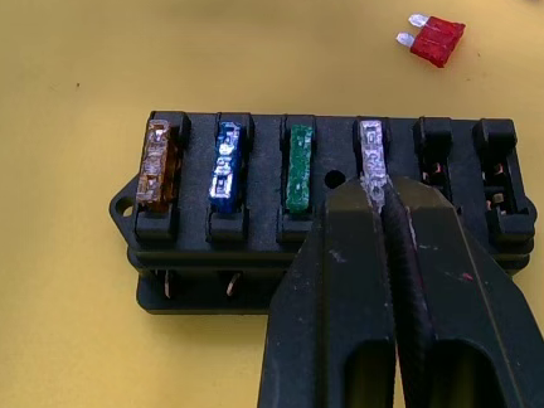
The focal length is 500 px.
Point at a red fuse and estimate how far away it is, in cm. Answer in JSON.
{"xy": [437, 39], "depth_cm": 15.6}
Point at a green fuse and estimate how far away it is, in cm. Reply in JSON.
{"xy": [297, 202], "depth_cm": 10.7}
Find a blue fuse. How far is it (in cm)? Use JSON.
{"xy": [224, 189], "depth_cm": 10.6}
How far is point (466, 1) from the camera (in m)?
0.17
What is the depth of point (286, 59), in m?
0.15
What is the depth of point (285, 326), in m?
0.06
